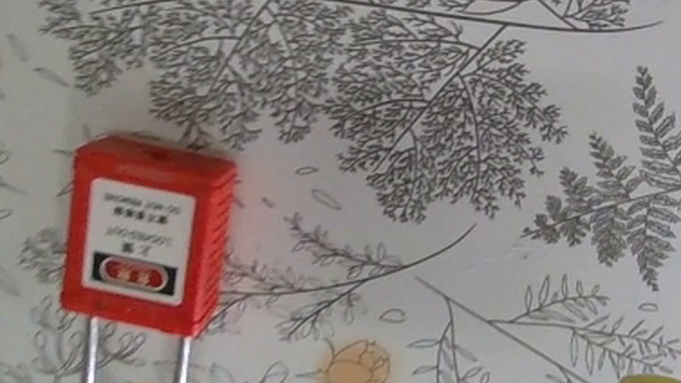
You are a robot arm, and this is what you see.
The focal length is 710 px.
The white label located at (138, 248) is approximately 2.7 cm in width.
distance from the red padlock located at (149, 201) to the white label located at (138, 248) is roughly 1.3 cm
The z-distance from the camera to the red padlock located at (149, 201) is 17.9 cm.
